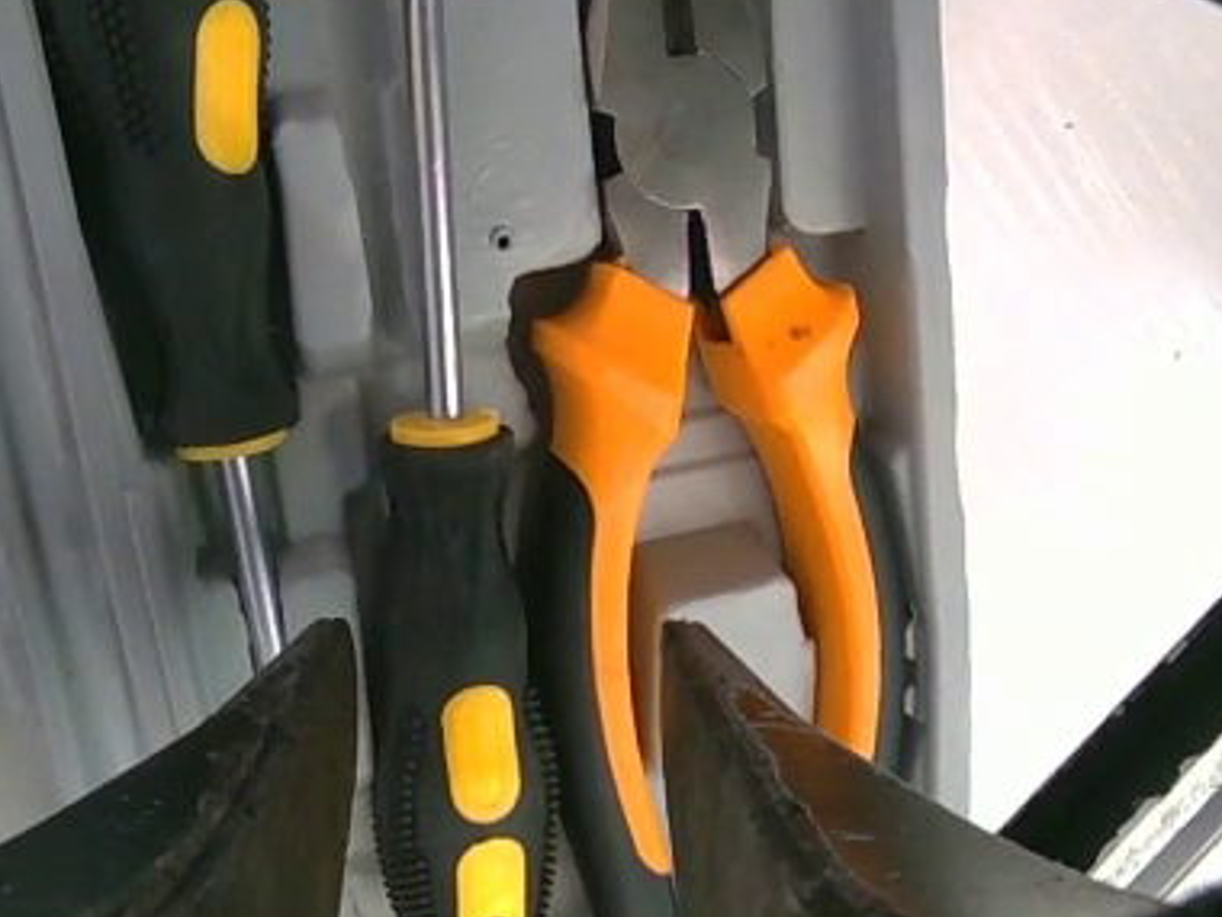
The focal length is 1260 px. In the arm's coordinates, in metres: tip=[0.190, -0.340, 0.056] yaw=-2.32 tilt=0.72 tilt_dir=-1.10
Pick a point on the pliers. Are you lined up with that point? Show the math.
Pliers: at (689, 271)
Where the gripper would land if lowered straight down: (466, 609)
Gap right in the picture: about 0.033 m
Gap up in the picture: about 0.043 m
Picture right, in the arm's axes = (cos(yaw), sin(yaw)) = (cos(-2.32), sin(-2.32)) = (-0.681, -0.732)
Picture up, in the arm's axes = (-sin(yaw), cos(yaw)) = (0.732, -0.681)
Move = gap right * picture right + gap up * picture up = 0.033 * (-0.681, -0.732) + 0.043 * (0.732, -0.681) = (0.009, -0.053) m
New position = tip + move = (0.190, -0.340) + (0.009, -0.053) = (0.199, -0.393) m
Length of the move = sqrt(0.009^2 + (-0.053)^2) = 0.054 m
Lined up (within 0.02 m)? 0.054 >= 0.02, so no
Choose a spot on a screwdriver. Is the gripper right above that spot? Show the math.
Screwdriver: at (461, 754)
Where the gripper would land if lowered straight down: (466, 609)
Gap right in the picture: about -0.001 m
Gap up in the picture: about -0.019 m
Picture right, in the arm's axes = (cos(yaw), sin(yaw)) = (cos(-2.32), sin(-2.32)) = (-0.681, -0.732)
Picture up, in the arm's axes = (-sin(yaw), cos(yaw)) = (0.732, -0.681)
Move = gap right * picture right + gap up * picture up = -0.001 * (-0.681, -0.732) + (-0.019) * (0.732, -0.681) = (-0.013, 0.014) m
New position = tip + move = (0.190, -0.340) + (-0.013, 0.014) = (0.177, -0.326) m
Length of the move = sqrt((-0.013)^2 + 0.014^2) = 0.019 m
Lined up (within 0.02 m)? 0.019 < 0.02, so yes
